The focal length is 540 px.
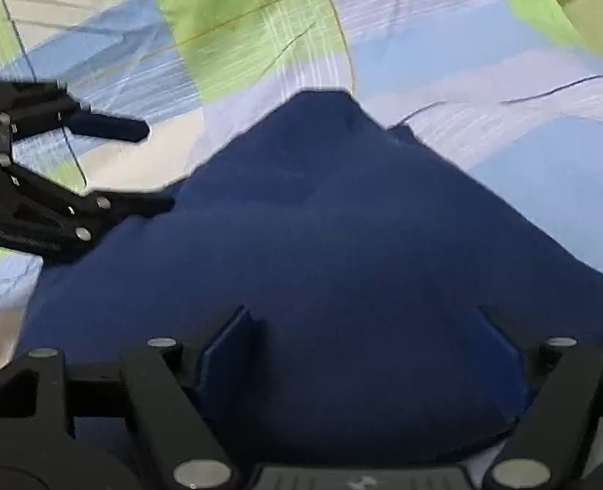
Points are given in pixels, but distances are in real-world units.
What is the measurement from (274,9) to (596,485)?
1.629ft

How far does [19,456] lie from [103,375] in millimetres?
30

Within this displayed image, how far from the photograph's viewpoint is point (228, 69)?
0.501 m

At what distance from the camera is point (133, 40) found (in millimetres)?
500

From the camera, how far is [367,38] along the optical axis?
0.460 meters

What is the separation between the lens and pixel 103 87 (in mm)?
520

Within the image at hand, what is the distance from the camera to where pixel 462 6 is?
42.7 centimetres

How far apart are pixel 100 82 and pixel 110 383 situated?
501 mm

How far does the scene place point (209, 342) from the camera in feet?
0.350

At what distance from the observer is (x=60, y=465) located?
6.1 cm

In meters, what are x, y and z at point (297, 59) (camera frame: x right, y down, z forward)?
(-0.006, -0.169, 0.480)

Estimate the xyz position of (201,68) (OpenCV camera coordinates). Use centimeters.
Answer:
(-10.0, -16.9, 50.6)

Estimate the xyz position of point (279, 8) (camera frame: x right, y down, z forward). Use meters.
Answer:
(-0.025, -0.219, 0.476)

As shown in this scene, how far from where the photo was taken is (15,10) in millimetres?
489

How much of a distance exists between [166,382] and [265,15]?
46.1 cm

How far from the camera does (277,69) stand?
1.594ft
